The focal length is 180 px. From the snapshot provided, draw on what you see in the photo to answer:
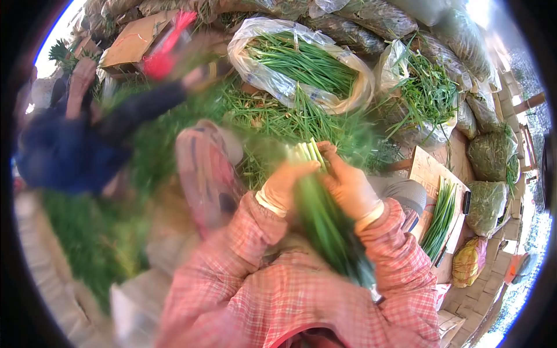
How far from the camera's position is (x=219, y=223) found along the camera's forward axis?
0.331 m

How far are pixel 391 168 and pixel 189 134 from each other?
0.778 m

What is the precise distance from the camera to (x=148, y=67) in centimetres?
51.8

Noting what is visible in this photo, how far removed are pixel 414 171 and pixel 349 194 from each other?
0.416 m

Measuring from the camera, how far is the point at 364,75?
1.937 feet

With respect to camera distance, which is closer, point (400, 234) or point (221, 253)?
point (400, 234)

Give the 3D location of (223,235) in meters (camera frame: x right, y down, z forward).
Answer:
(-0.111, 0.109, 0.294)

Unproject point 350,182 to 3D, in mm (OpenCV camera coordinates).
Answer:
(96, 12, 249)

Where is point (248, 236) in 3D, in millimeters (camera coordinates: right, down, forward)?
(-60, 102, 276)

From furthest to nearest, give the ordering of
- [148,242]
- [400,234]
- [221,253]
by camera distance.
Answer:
[148,242], [221,253], [400,234]

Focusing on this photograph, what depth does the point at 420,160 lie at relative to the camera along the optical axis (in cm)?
48.8

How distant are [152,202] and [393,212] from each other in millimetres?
913

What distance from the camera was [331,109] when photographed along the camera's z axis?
2.073ft

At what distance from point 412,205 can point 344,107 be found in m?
0.437

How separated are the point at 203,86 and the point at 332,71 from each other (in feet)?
1.973

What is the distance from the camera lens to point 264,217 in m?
0.280

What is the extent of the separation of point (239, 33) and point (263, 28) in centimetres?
9.7

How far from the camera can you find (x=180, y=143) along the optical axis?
298 millimetres

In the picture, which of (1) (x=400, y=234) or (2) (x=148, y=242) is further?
(2) (x=148, y=242)

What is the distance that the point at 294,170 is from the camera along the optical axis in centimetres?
27.9

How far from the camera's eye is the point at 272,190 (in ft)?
0.948

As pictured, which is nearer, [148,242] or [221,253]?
[221,253]

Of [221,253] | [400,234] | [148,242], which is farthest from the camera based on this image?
[148,242]
